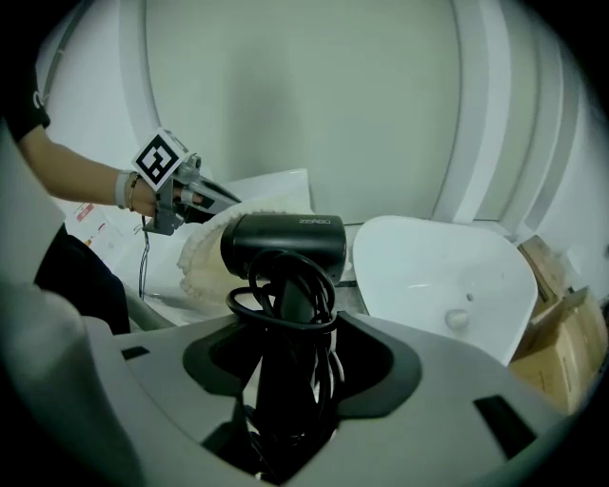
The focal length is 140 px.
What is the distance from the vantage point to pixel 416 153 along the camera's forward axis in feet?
1.775

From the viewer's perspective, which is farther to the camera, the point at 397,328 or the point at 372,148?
the point at 372,148

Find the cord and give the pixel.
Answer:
(285,324)

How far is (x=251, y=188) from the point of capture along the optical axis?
1.805 ft

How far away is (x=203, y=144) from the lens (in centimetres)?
54.1

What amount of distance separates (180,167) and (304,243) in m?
0.223

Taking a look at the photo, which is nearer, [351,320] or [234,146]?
[351,320]

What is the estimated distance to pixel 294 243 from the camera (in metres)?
0.122

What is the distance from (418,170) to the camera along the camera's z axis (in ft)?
1.962

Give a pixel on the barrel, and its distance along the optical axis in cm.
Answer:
[284,242], 12.1 cm

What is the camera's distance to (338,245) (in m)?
0.124

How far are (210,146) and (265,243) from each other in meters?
0.766

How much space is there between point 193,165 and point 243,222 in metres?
0.178

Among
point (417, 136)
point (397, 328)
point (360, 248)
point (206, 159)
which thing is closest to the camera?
point (397, 328)

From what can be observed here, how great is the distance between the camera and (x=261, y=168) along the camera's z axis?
2.110ft

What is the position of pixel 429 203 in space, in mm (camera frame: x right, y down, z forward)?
(786, -244, 715)

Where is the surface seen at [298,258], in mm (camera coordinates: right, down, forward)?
(-4, 13, 111)

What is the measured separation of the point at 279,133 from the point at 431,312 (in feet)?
3.637

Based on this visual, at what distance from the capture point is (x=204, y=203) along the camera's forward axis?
197mm
